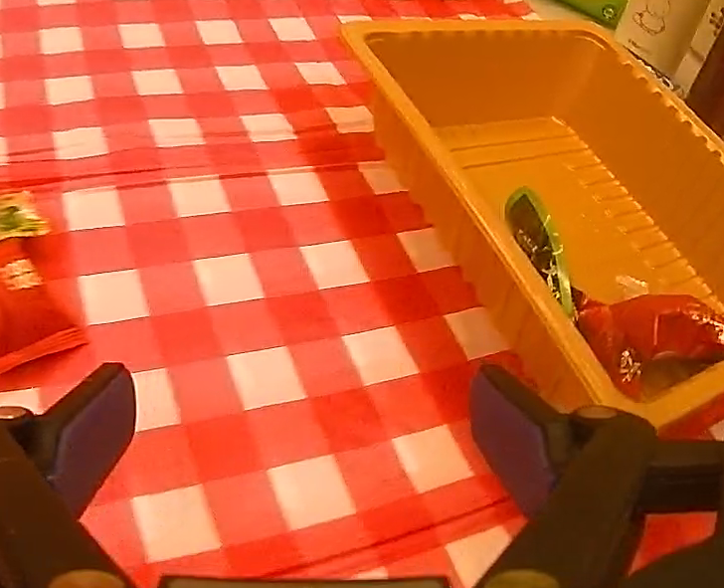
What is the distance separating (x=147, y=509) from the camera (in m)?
0.265

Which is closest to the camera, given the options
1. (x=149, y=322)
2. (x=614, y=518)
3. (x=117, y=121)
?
(x=614, y=518)

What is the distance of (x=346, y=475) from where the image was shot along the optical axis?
29.7 centimetres

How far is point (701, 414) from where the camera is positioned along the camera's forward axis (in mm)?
361

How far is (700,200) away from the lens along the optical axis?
428 mm

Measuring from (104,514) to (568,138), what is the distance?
1.261ft

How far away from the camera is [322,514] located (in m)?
0.282

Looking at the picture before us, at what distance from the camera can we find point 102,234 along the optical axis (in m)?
0.344

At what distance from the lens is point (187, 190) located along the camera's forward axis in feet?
1.232

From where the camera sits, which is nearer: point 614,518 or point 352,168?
point 614,518

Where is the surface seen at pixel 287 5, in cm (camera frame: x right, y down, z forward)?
(-5.4, -21.5, 52.5)

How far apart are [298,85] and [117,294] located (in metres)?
0.207

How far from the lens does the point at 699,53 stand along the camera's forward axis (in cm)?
65.3

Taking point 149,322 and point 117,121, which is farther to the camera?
point 117,121

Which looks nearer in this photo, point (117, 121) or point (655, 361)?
point (655, 361)

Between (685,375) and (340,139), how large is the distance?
0.781 ft

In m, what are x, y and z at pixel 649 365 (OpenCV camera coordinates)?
(0.143, 0.038, 0.350)

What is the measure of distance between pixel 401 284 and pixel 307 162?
95 millimetres

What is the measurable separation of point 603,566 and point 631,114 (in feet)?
1.469

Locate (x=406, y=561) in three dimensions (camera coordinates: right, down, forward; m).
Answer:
(0.018, 0.105, 0.277)

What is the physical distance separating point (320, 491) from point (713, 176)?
0.999 ft

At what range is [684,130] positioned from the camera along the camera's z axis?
43.4 cm

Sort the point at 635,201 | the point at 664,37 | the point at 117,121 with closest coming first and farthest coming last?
the point at 117,121, the point at 635,201, the point at 664,37
